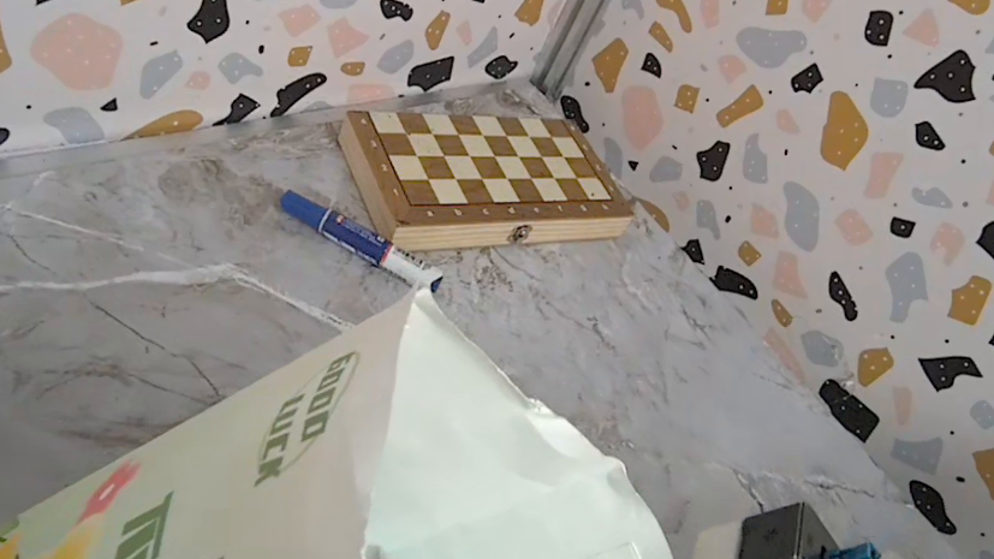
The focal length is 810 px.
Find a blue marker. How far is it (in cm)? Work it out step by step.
Position in the image: (320, 218)
Endpoints: (282, 197), (439, 285)
Apparent size = √((439 - 282)² + (285 - 197)²) = 180 px
Physical size ≈ 12.9 cm
Depth = focal length · physical size / apparent size = 810 · 12.9 / 180 = 58.0 cm
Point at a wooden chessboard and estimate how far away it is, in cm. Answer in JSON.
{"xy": [456, 178], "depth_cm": 65.2}
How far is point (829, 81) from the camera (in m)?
0.71
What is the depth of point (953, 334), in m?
0.69
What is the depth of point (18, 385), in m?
0.43
